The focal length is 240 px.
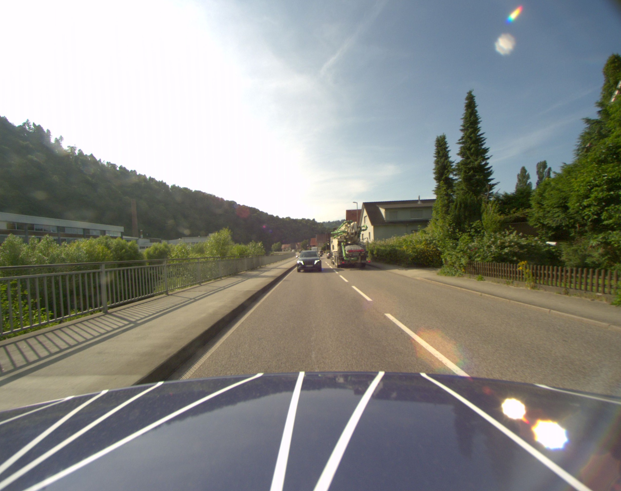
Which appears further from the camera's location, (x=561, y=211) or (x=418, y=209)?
(x=418, y=209)

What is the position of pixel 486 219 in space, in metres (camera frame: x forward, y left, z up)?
(18.54, -13.36, 1.96)

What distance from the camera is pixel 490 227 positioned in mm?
18356

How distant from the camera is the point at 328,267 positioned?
2291 cm

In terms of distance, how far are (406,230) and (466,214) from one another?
19.9m

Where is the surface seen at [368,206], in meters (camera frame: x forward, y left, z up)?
(39.99, -9.60, 6.40)

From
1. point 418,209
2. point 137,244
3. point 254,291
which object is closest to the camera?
point 254,291

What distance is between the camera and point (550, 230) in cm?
1211

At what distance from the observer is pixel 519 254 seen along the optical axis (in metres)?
10.3

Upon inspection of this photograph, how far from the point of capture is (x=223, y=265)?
1306cm

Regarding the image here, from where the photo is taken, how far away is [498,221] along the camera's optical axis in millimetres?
19211

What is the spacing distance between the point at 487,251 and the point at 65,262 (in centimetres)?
3961

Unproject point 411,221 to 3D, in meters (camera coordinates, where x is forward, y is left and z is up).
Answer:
(36.68, -15.39, 3.63)

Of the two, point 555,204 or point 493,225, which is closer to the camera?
point 555,204

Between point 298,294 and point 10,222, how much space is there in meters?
63.8

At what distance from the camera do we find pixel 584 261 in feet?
35.7

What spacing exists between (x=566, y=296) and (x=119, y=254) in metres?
53.7

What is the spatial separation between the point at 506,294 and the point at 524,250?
465cm

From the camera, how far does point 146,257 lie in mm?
44951

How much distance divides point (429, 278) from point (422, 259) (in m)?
4.68

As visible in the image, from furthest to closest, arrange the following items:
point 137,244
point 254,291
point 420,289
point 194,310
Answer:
point 137,244
point 420,289
point 254,291
point 194,310

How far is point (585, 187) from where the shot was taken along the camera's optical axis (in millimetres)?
8616

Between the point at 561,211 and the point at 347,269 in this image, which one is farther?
the point at 347,269
